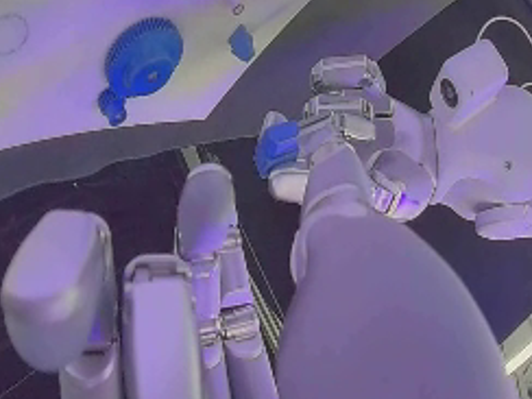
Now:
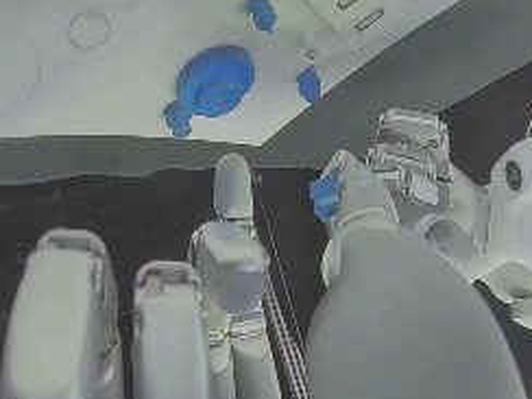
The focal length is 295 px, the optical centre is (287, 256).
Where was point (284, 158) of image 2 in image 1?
[232, 128]
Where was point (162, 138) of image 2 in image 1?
[101, 130]
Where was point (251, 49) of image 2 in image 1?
[174, 17]
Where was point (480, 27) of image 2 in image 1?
out of view
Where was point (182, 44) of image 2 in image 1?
[103, 27]
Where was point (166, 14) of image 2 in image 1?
out of view
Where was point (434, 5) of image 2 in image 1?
out of view
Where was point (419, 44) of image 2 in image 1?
out of view
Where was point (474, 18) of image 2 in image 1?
out of view
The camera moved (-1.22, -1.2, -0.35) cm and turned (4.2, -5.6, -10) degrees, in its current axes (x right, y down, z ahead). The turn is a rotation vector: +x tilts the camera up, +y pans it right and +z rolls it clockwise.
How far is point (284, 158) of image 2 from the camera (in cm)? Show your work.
Match in image 1: (232, 128)
Lens distortion: too large to triangulate
Depth ~ 46.9 cm
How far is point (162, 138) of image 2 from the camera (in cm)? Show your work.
Match in image 1: (101, 130)
Lens distortion: too large to triangulate
Depth ~ 25.5 cm
